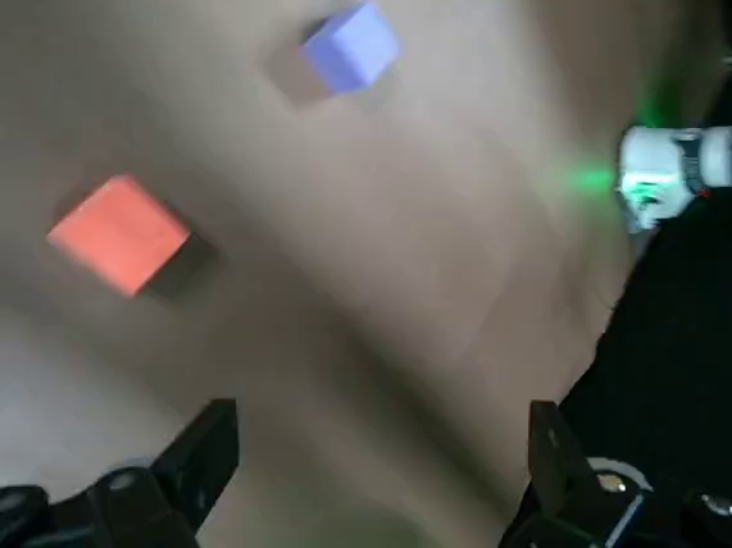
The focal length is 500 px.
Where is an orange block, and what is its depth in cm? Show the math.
Pixel: (119, 232)
Endpoints: (90, 268), (153, 198)
Apparent size = sqrt((153 - 90)**2 + (268 - 198)**2) = 94 px
True size ~ 6.4 cm
Depth = focal length * true size / apparent size = 500 * 6.4 / 94 = 34.0 cm
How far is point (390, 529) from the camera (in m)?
0.64
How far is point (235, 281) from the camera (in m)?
0.48
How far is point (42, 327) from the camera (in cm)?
37.6
